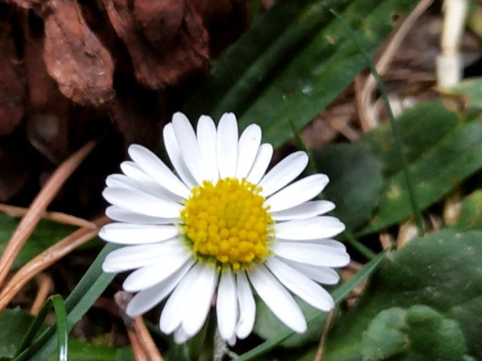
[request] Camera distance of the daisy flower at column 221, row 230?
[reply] Approx. 0.090 meters
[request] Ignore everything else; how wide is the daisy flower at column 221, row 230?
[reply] Approx. 0.022 meters
